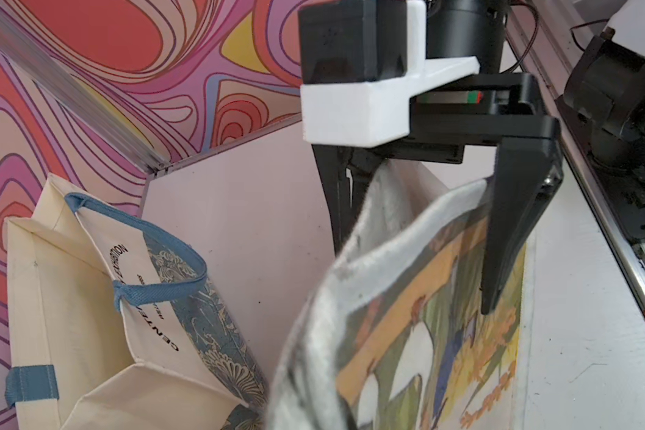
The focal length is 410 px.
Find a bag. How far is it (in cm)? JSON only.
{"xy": [134, 383], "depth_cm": 31.7}
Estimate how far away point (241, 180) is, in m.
0.728
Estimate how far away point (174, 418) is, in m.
0.362
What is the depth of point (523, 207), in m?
0.177
